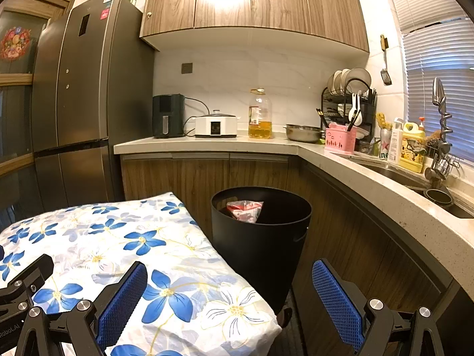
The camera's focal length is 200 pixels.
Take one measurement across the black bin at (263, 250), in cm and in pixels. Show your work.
Physical size: about 19.5 cm
Edge pixels: (212, 232), (299, 257)
Apparent size = sqrt((299 - 212)^2 + (257 - 232)^2) = 91 px
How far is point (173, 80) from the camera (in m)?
1.331
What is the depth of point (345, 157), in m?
0.811
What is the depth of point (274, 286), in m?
0.421
